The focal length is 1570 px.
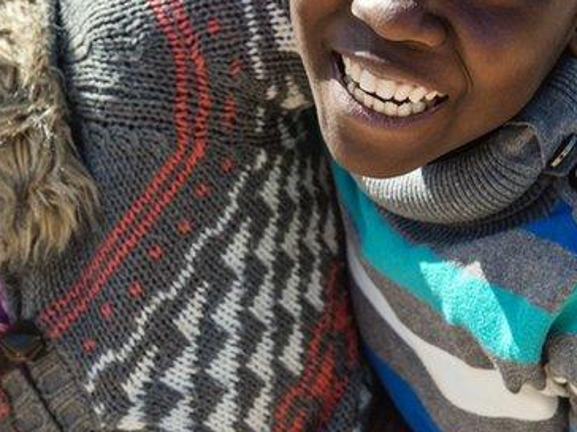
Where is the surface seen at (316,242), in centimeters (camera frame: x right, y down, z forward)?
(2, 2, 140)

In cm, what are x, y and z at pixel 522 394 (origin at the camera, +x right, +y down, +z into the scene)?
(19, 14, 125)

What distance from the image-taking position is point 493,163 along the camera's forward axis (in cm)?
120

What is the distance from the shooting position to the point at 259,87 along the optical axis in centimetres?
131

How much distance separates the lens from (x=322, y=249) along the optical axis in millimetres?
1405

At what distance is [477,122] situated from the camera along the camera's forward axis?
3.86 feet

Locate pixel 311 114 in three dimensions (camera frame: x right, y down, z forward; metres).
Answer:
(0.02, -0.09, 1.42)

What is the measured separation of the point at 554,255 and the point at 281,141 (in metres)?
0.30

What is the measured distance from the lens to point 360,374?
144 cm

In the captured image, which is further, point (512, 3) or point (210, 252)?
point (210, 252)

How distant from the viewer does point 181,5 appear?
1284 mm

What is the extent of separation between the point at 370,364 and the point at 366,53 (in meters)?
0.40

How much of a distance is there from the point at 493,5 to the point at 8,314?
0.49 meters

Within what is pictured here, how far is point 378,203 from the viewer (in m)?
1.31

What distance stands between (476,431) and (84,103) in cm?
43

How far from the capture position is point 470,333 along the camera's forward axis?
1250 millimetres

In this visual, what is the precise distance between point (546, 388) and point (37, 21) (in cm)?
52

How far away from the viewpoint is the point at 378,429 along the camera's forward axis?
1.46 metres

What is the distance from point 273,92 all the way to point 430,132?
192 millimetres
